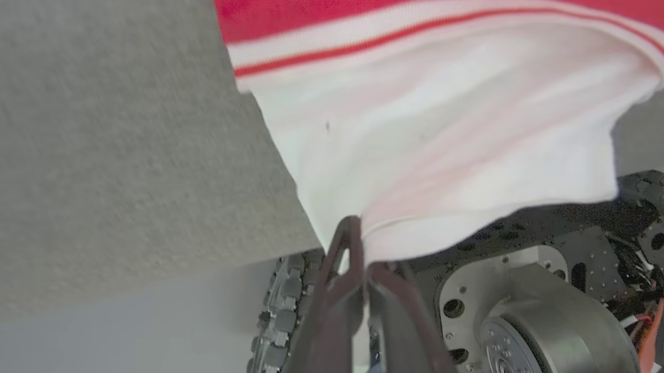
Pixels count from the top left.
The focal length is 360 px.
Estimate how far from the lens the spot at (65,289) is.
Looking through the camera, the spot at (65,289) is about 18.7 cm away.

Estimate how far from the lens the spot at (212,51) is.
Looking through the camera, the spot at (212,51) is about 14.7 cm away.

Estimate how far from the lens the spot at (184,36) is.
Looking through the camera, the spot at (184,36) is about 14.5 cm away.

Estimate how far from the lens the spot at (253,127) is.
Looking through the camera, the spot at (253,127) is about 16.0 cm away.

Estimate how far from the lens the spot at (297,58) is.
Looking through the camera, the spot at (297,58) is about 13.3 cm away.

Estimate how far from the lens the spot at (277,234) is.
Looking through the camera, the spot at (277,234) is about 18.3 cm away.

